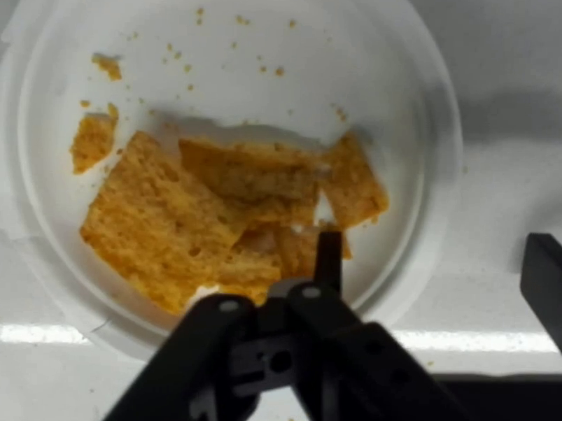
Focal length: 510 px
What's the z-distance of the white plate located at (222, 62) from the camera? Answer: The depth of the white plate located at (222, 62) is 166 millimetres.
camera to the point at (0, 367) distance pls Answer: The distance from the camera to the point at (0, 367) is 217 millimetres.
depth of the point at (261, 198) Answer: The range from the camera to the point at (261, 198) is 169 millimetres.
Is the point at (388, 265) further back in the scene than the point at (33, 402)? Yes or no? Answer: no
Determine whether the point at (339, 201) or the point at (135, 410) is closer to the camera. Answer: Of the point at (339, 201) and the point at (135, 410), the lower depth value goes to the point at (135, 410).
